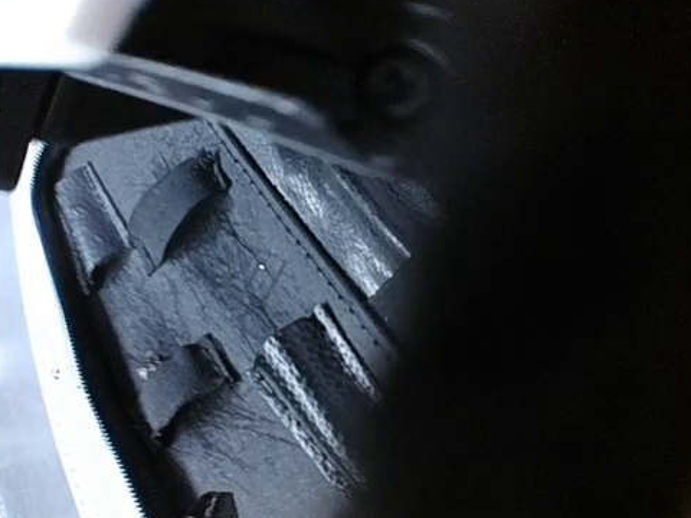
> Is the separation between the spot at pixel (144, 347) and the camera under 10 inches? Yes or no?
yes
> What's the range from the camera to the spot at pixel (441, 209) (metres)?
around 0.110 metres
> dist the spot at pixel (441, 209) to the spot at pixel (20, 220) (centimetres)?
around 33.8 centimetres
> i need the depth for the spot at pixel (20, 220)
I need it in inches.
around 12.4 inches
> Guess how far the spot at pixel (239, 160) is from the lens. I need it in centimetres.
around 14.6 centimetres
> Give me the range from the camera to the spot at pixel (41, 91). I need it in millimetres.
around 70 millimetres
